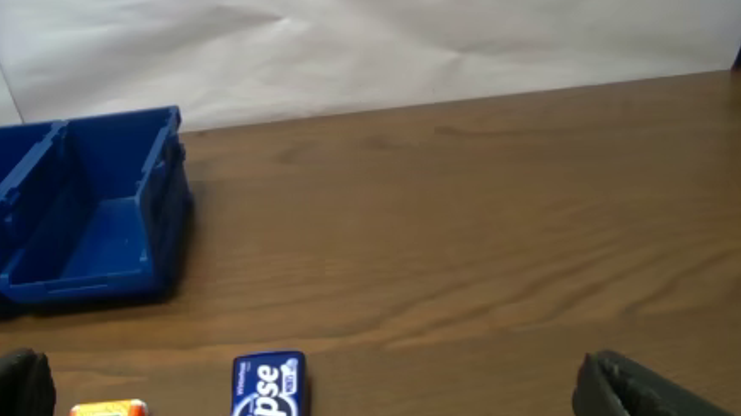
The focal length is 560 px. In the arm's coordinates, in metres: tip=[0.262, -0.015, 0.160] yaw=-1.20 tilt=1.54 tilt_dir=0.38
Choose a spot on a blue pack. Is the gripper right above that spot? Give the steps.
Blue pack: at (269, 398)
Where the gripper would land: below the picture
Gap right in the picture ~ -0.044 m
Gap up in the picture ~ 0.110 m
Picture right, in the arm's axes = (cos(yaw), sin(yaw)) = (cos(-1.20), sin(-1.20)) = (0.362, -0.932)
Picture up, in the arm's axes = (-sin(yaw), cos(yaw)) = (0.932, 0.362)
Move = gap right * picture right + gap up * picture up = -0.044 * (0.362, -0.932) + 0.110 * (0.932, 0.362) = (0.087, 0.081) m
Goal = tip + move = (0.262, -0.015) + (0.087, 0.081) = (0.349, 0.066) m
Distance to move = sqrt(0.087**2 + 0.081**2) = 0.119 m
Lined up (within 0.02 m)? 0.119 >= 0.02, so no
